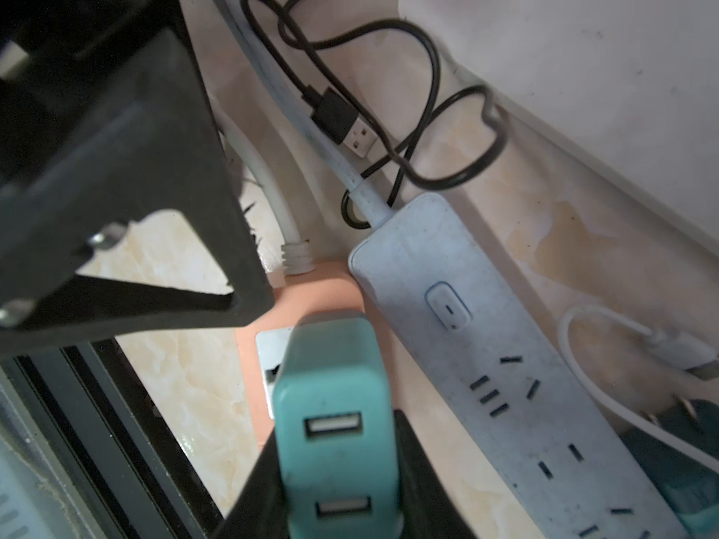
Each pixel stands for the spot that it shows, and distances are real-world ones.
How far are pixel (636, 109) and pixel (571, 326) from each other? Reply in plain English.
It's about 85 mm.
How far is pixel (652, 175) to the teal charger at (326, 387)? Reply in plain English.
I get 143 mm.
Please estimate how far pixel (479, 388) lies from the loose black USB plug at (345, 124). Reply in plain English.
They're about 116 mm apart.
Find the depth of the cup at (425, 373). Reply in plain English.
I'd need a view that shows the cup, and this one doesn't.
